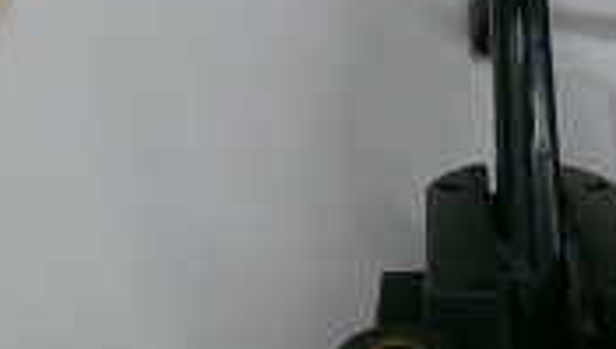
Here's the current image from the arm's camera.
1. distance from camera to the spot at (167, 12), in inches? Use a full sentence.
The spot at (167, 12) appears at a camera distance of 6.7 inches.
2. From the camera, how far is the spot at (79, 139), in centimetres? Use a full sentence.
Measured from the camera, the spot at (79, 139) is 16.2 centimetres away.
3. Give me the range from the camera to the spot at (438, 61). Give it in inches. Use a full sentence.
The distance from the camera to the spot at (438, 61) is 6.8 inches.
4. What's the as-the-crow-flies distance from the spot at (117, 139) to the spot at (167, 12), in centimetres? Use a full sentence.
The straight-line distance between the spot at (117, 139) and the spot at (167, 12) is 3.0 centimetres.
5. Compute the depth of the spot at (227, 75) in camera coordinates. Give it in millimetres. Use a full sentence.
The estimated depth of the spot at (227, 75) from the camera is 168 millimetres.
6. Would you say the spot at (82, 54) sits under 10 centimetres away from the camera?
no
